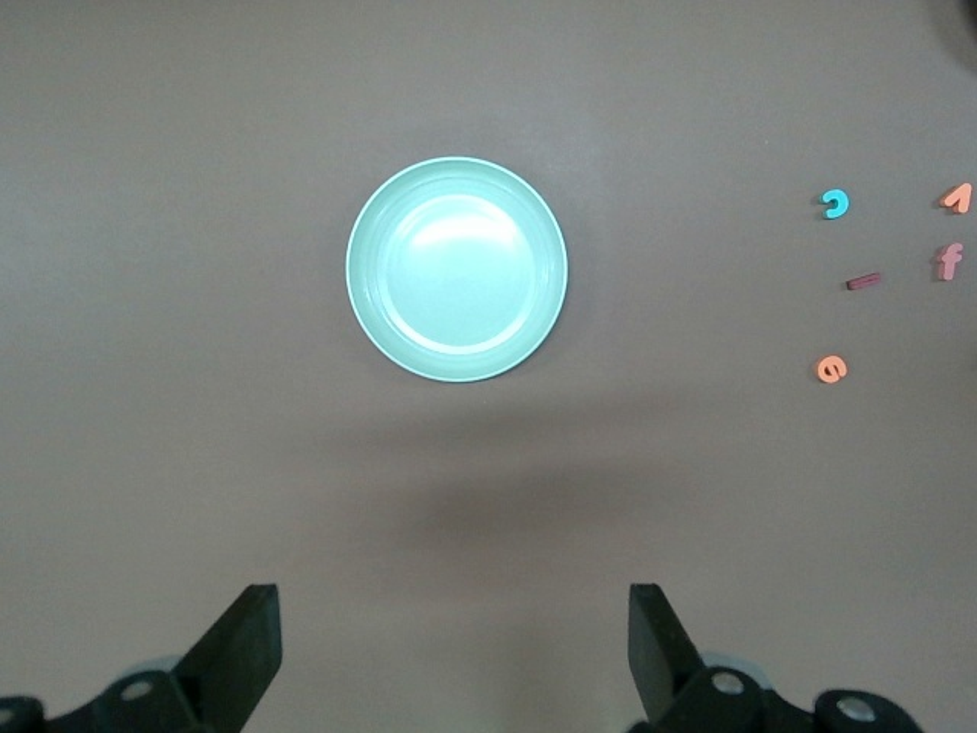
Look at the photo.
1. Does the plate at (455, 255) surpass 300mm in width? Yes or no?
No.
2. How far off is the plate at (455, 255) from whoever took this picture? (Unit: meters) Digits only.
0.540
